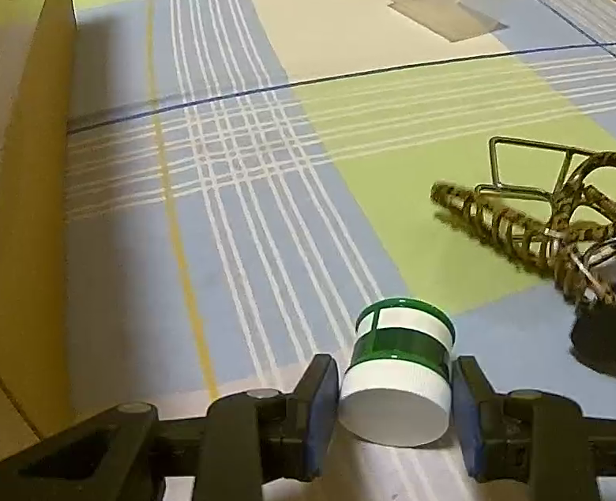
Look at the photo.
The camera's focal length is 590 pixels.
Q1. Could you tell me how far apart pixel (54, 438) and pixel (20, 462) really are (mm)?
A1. Just about 9 mm.

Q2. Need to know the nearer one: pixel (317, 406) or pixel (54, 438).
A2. Pretty sure it's pixel (54, 438).

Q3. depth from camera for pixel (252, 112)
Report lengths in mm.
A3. I'd estimate 300 mm.

